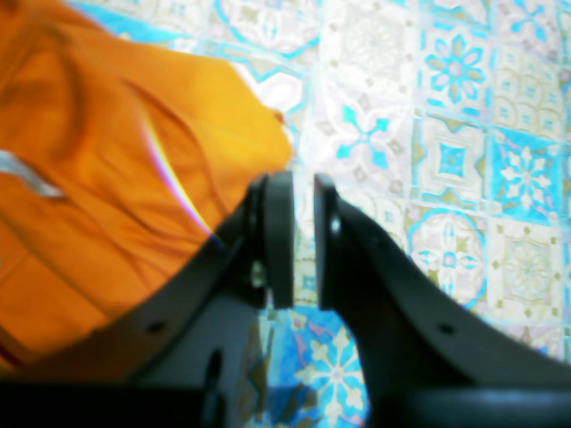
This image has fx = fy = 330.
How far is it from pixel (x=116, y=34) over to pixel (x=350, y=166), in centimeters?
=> 17.5cm
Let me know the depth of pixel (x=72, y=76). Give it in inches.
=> 6.9in
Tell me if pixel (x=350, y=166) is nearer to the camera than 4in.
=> no
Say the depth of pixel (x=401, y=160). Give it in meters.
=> 0.258m
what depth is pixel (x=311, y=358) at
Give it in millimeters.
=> 218mm
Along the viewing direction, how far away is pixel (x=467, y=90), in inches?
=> 11.4in
